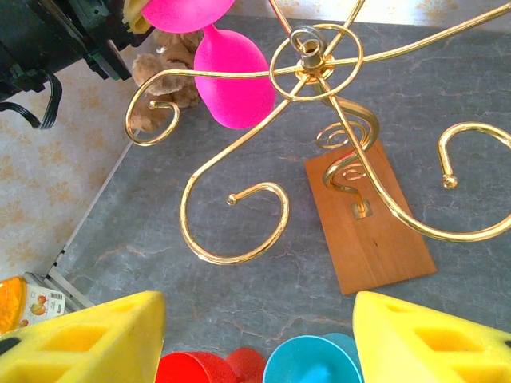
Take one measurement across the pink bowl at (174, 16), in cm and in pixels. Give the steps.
Real span ≈ 5.5 cm
Edges: (144, 16), (222, 16)
Apparent span = 222 − 144 = 78 px
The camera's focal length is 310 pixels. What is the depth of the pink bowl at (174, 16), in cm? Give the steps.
Depth = focal length × real span ÷ apparent span = 310 × 5.5 ÷ 78 = 21.9 cm
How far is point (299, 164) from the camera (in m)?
0.531
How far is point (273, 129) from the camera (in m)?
0.579
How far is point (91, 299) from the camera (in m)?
0.584
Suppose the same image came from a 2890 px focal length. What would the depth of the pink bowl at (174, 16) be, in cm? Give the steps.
Depth = focal length × real span ÷ apparent span = 2890 × 5.5 ÷ 78 = 203.8 cm
